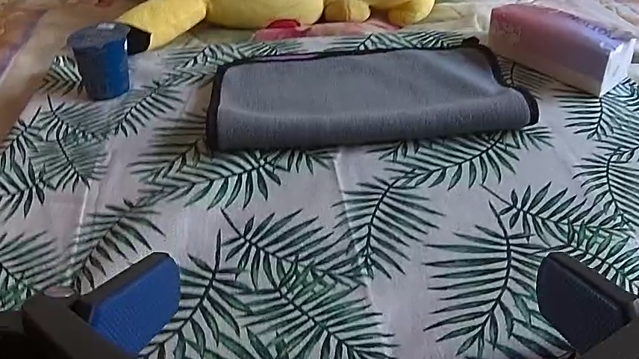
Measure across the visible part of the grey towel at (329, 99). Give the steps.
Actual span: about 28.3 cm
Edges: (209, 108), (507, 86)
Span in pixels = sqrt((507 - 209)^2 + (108 - 86)^2) = 299 px
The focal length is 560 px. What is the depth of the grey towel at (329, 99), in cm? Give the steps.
Distance = focal length * actual span / span in pixels = 560 * 28.3 / 299 = 53.0 cm
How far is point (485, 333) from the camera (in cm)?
29.0
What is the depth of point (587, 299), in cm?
10.6
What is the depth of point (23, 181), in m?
0.41
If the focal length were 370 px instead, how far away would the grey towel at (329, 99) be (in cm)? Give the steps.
Distance = focal length * actual span / span in pixels = 370 * 28.3 / 299 = 35.0 cm
